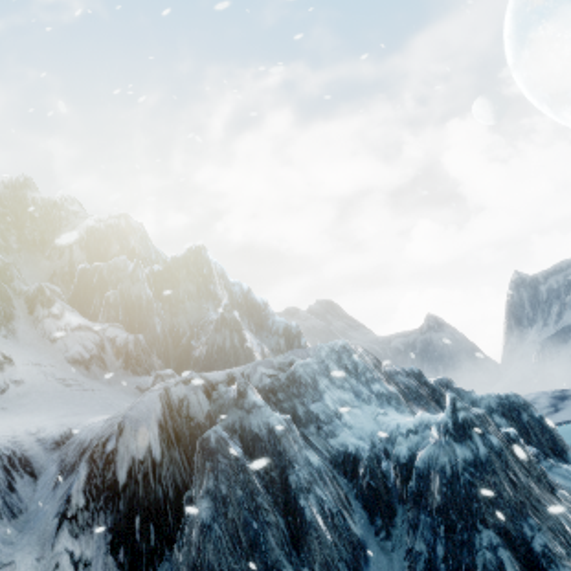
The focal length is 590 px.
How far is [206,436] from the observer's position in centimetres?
1044

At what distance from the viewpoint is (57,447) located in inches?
543

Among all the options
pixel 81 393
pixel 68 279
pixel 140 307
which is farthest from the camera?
pixel 68 279

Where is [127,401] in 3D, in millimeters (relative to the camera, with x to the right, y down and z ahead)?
(-5467, 3826, 20178)

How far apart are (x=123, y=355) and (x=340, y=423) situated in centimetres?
1417

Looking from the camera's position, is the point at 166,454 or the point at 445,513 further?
the point at 166,454

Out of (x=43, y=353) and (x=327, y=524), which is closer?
(x=327, y=524)

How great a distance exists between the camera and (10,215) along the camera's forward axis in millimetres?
34700

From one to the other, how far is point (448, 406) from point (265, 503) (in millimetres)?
3303

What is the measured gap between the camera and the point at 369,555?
31.2 ft

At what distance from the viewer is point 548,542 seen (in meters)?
8.61

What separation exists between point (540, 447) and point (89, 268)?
23465 millimetres

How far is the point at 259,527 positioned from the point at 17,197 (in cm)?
3341

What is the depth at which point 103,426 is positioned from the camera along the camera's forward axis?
37.4ft

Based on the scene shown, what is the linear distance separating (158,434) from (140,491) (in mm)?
928

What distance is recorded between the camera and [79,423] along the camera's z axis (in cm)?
1554

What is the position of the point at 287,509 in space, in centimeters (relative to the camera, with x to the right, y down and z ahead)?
(-6, 341, 983)

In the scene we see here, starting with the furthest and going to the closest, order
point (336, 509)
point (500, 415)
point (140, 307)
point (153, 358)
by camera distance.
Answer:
point (140, 307) → point (153, 358) → point (500, 415) → point (336, 509)

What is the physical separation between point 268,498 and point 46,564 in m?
3.75

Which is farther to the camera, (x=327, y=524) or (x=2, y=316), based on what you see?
(x=2, y=316)

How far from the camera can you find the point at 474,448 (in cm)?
960

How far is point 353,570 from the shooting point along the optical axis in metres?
9.32

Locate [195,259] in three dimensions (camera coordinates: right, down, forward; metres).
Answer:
(-5.02, -1.49, 31.56)
